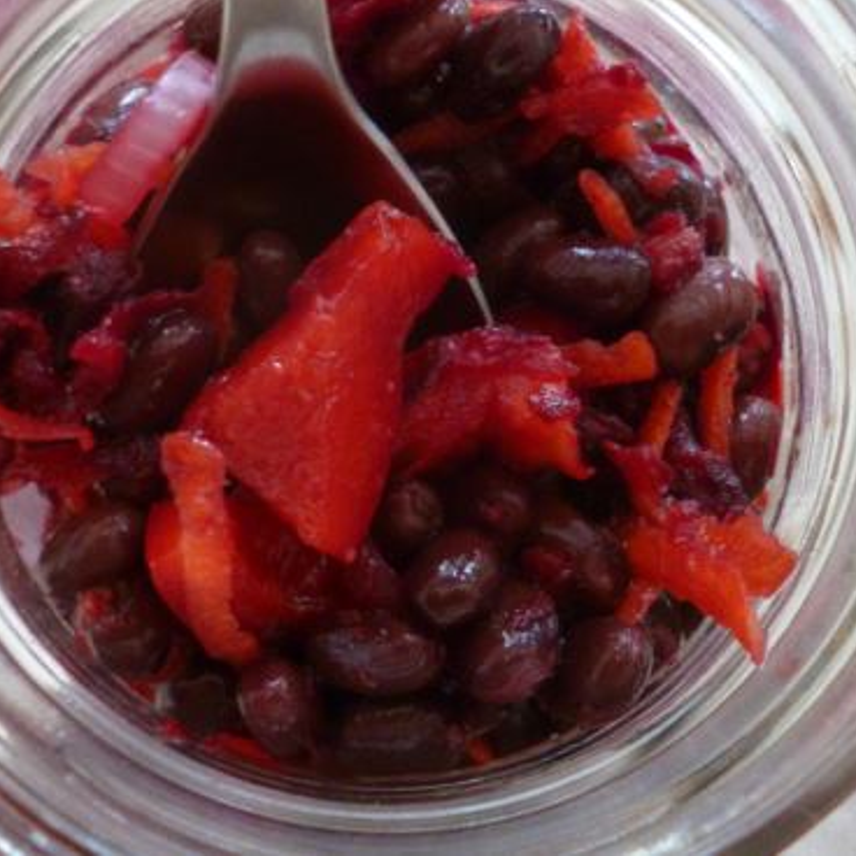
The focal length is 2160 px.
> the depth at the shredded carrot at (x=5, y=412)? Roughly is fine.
0.20 m
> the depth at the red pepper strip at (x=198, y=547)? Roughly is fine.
0.20 m
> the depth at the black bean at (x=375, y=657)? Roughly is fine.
0.20 m
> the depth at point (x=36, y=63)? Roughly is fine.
0.22 m
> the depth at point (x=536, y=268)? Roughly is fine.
0.21 m
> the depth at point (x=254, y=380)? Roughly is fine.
0.20 m
